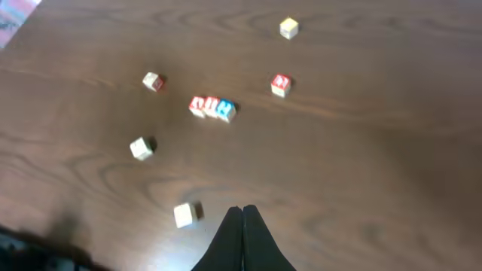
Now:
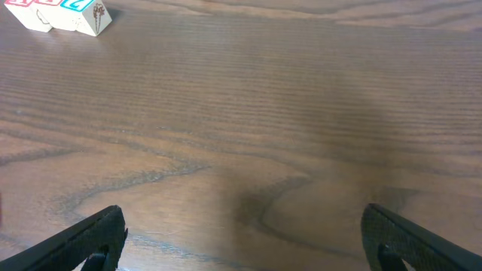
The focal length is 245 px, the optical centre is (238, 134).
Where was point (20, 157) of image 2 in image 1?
[206, 187]
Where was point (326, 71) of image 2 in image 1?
[351, 156]
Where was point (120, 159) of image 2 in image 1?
[248, 193]
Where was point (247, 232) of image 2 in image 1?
[304, 232]
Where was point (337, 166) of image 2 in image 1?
[348, 208]
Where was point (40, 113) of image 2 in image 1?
[210, 166]
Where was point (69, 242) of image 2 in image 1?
on the gripper
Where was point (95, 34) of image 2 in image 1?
[228, 121]
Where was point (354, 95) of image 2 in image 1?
[363, 172]
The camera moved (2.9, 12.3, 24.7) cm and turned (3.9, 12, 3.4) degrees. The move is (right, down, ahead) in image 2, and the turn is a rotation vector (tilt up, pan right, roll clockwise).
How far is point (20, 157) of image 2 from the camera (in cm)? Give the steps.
In image 1: (206, 187)
Lens distortion: small
Without the rotation = (206, 187) rotated by (-3.9, -12, -3.4) degrees = (154, 212)
Shift in x = 154 − 20 = 134 px
Pixels from centre = 154 − 238 = -84 px
Depth = (focal length × move right − pixels from centre × move ahead) ÷ shift = (245 × 2.9 − (-84) × 24.7) ÷ 134 = (710.5 − (-2074.8)) ÷ 134 = 2785.3 ÷ 134 = 20.8 cm
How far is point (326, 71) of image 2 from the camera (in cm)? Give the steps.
In image 1: (351, 156)
Lens distortion: small
Without the rotation = (351, 156) rotated by (-3.9, -12, -3.4) degrees = (296, 166)
Shift in y = 166 − 71 = 95 px
Pixels from centre = 166 − 134 = 32 px
Depth = (focal length × move down − pixels from centre × move ahead) ÷ shift = (245 × 12.3 − 32 × 24.7) ÷ 95 = (3013.5 − 790.4) ÷ 95 = 2223.1 ÷ 95 = 23.4 cm
